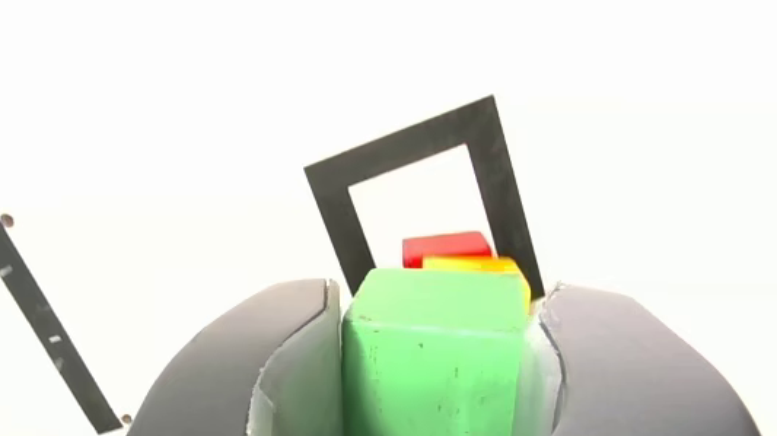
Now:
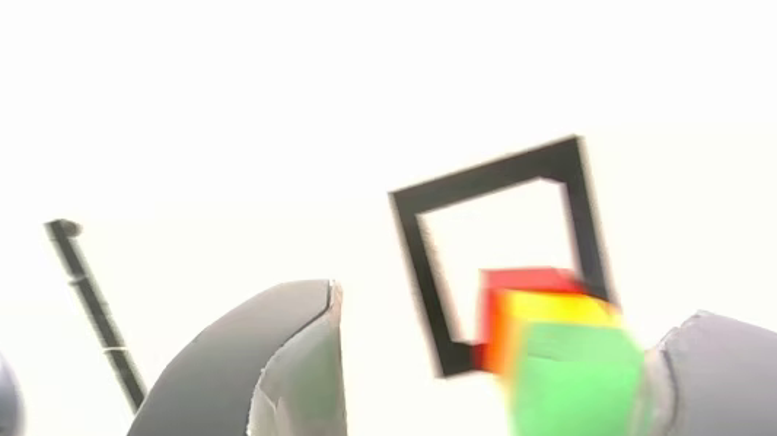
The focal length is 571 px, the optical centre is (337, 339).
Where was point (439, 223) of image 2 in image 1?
[359, 195]
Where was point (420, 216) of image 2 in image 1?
[342, 189]
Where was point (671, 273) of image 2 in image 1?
[586, 232]
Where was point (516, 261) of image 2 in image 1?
[438, 229]
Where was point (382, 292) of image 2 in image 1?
[311, 267]
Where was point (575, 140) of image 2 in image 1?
[485, 106]
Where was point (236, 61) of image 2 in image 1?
[146, 42]
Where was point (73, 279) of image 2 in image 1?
[4, 271]
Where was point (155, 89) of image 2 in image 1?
[66, 75]
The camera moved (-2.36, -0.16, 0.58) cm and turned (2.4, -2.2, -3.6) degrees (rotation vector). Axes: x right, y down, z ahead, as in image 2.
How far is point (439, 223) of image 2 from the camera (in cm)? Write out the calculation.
Same point in image 1: (359, 195)
Lens distortion: small
Corrected for the turn = (359, 195) rotated by (-2.4, 2.2, 3.6) degrees = (389, 222)
Disparity in x = 389 - 439 = -50 px
Pixels from centre = 389 - 337 = 52 px
Depth = (focal length * move right - pixels from centre * move ahead) / disparity = (571 * (-2.36) - 52 * 0.58) / (-50) = (-1347.56 - 30.16) / (-50) = -1377.72 / (-50) = 27.6 cm
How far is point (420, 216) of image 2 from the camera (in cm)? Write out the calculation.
Same point in image 1: (342, 189)
Lens distortion: small
Corrected for the turn = (342, 189) rotated by (-2.4, 2.2, 3.6) degrees = (372, 215)
Disparity in x = 372 - 420 = -48 px
Pixels from centre = 372 - 337 = 35 px
Depth = (focal length * move right - pixels from centre * move ahead) / disparity = (571 * (-2.36) - 35 * 0.58) / (-48) = (-1347.56 - 20.3) / (-48) = -1367.86 / (-48) = 28.5 cm
